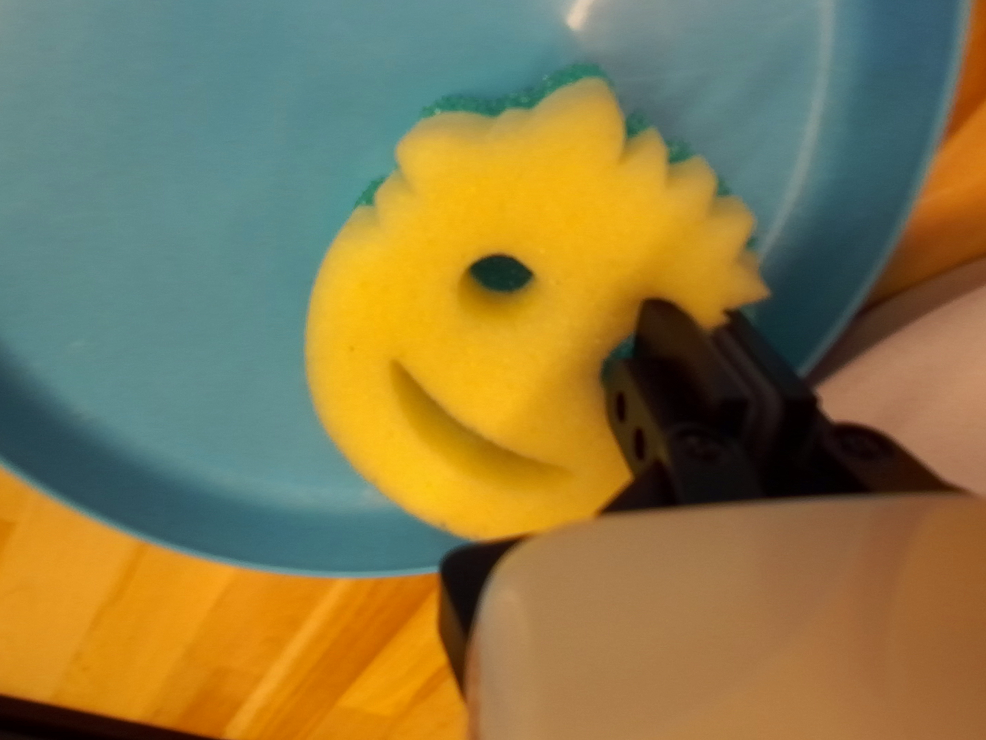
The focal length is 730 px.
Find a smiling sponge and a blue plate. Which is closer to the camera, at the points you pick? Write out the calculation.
Smiling sponge: pixel (533, 225), depth ≈ 14.0 cm
Blue plate: pixel (72, 170), depth ≈ 17.0 cm
Depths: 14.0 < 17.0
Closer to the camera: smiling sponge
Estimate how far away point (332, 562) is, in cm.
22.4
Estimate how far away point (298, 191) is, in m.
0.179
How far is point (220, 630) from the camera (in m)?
0.271
